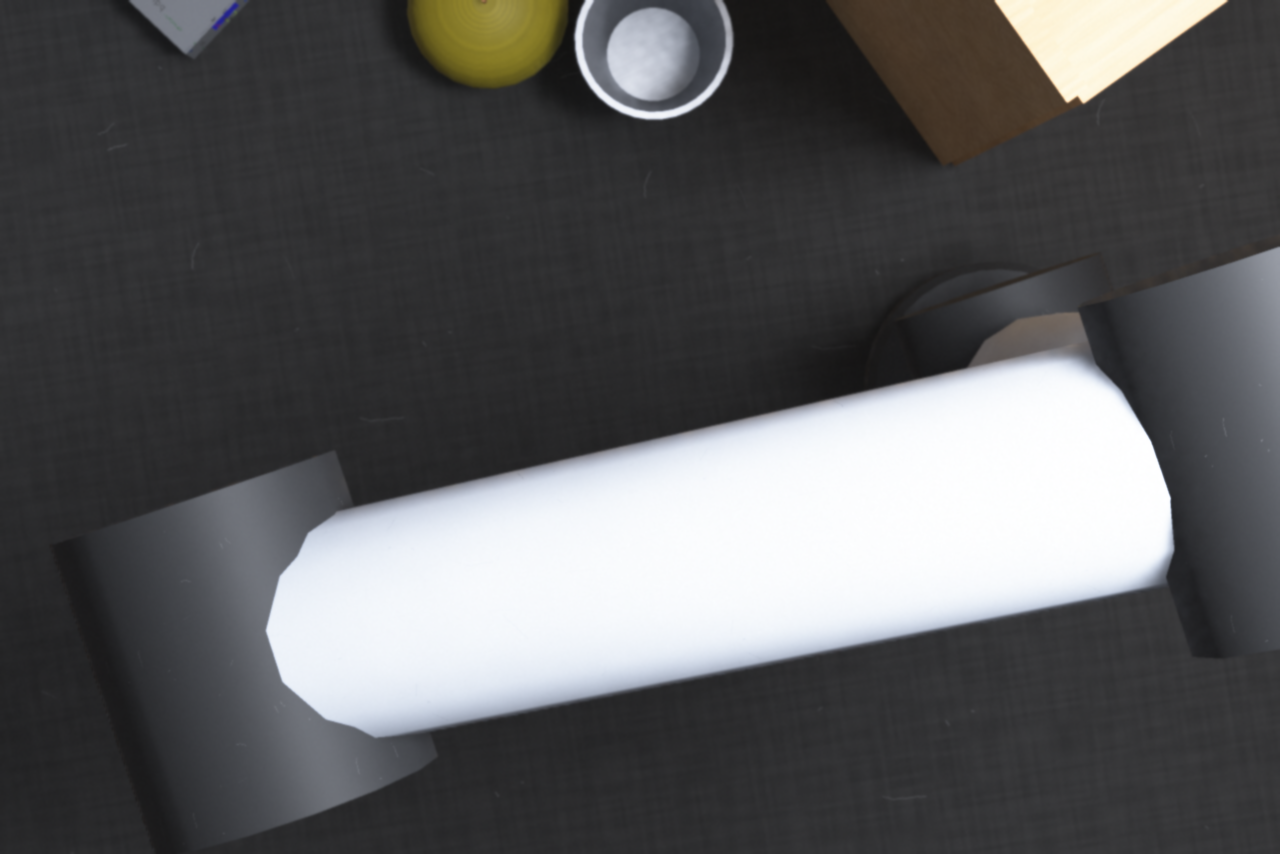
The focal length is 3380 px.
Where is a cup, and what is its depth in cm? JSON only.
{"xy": [654, 53], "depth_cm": 168.6}
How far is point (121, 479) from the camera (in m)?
1.697
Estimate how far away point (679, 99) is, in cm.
164.9
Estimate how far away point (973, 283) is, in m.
1.659
